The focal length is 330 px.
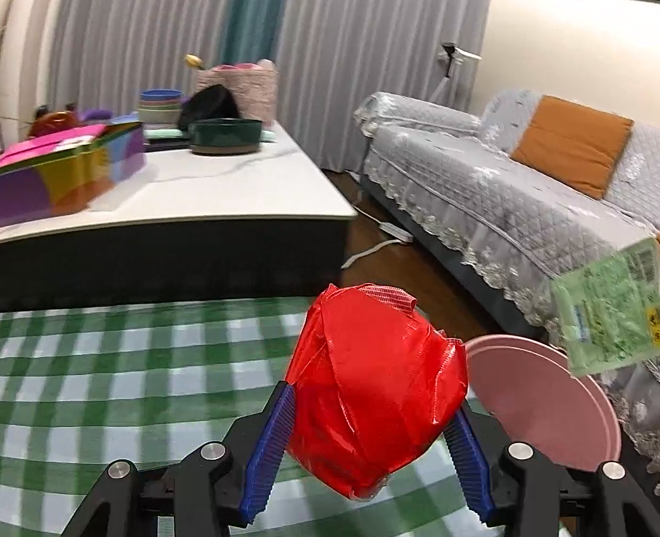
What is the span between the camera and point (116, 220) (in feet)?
0.915

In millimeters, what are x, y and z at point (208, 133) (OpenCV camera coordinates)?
(-220, -242, 532)

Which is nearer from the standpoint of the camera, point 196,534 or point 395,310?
point 196,534

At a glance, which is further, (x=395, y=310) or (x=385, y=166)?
(x=385, y=166)

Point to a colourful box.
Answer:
[54, 178]

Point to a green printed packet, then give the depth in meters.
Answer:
[618, 313], 0.199 meters

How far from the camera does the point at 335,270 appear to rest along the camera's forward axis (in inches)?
14.56

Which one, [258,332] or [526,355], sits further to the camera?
[526,355]

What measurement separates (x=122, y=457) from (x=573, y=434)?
52.2cm

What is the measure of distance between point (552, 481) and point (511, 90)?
2.034m

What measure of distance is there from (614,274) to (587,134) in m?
1.223

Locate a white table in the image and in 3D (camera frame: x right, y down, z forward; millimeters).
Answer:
(179, 188), at (-183, -99, 367)

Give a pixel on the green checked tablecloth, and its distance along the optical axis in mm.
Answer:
(98, 383), 228 mm

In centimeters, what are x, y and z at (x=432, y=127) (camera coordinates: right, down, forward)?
(52.9, -77.8, 163.2)

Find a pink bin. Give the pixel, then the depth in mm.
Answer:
(547, 400), 384 mm

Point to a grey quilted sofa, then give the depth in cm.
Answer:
(531, 194), 68.4 cm

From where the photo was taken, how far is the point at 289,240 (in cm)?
33.8

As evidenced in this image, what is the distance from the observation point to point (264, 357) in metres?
0.287

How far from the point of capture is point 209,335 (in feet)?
0.998

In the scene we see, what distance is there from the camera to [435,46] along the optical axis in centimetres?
185.9

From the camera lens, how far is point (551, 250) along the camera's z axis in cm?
61.2

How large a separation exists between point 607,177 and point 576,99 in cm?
55.0

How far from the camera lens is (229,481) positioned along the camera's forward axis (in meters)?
0.065
